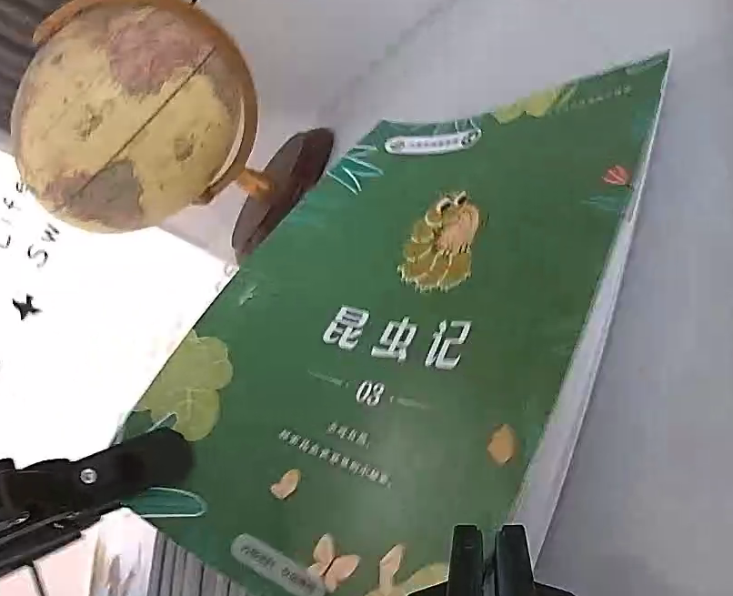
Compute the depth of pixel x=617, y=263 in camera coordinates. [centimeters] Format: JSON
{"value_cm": 14.9}

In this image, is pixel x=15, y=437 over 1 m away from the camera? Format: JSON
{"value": true}

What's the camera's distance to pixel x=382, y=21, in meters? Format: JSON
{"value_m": 0.430}

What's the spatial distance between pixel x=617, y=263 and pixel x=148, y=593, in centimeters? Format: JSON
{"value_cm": 24.6}

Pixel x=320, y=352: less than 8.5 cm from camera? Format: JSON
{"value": false}

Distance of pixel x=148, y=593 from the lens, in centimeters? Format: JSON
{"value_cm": 22.8}

